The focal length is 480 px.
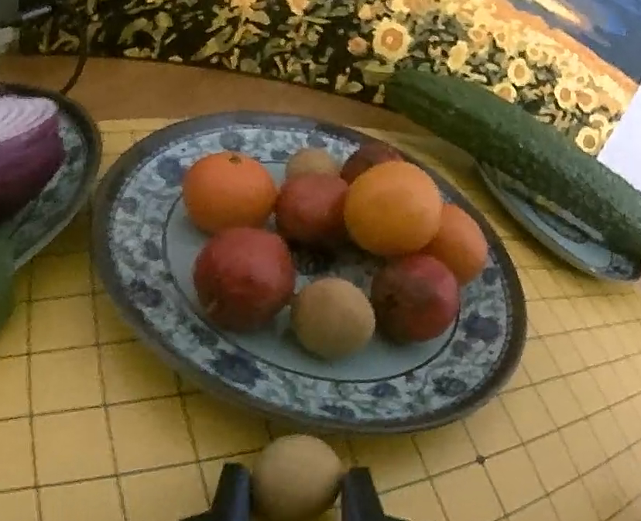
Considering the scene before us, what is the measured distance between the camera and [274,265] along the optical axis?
14.2 centimetres

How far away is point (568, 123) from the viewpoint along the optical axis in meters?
0.36

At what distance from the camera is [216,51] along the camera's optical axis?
1.059 ft

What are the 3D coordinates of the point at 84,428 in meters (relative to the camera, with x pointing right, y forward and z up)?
(-0.068, 0.117, -0.046)

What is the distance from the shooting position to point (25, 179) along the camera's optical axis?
13.0 cm

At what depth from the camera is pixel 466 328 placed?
0.604 ft

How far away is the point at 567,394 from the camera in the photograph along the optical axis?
0.621 feet

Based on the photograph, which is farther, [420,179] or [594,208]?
[594,208]

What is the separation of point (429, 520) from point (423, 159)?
0.23m

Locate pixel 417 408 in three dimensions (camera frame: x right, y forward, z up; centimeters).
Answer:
(3.1, 14.0, -4.5)

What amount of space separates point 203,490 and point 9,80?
11.87 inches

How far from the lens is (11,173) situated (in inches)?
4.87

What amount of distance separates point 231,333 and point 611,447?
176 millimetres

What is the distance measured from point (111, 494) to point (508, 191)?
0.29 metres

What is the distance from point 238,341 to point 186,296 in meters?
0.03

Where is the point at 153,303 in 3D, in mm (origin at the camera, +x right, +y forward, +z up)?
(-53, 143, -12)

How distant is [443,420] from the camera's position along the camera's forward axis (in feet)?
0.44

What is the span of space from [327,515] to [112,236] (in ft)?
0.38

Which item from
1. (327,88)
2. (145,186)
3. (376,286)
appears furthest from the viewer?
(327,88)

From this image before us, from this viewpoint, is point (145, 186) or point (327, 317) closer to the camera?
point (327, 317)

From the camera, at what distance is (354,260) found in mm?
194

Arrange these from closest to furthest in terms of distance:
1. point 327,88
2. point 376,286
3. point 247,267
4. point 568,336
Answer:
1. point 247,267
2. point 376,286
3. point 568,336
4. point 327,88

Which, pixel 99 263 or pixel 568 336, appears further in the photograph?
pixel 568 336
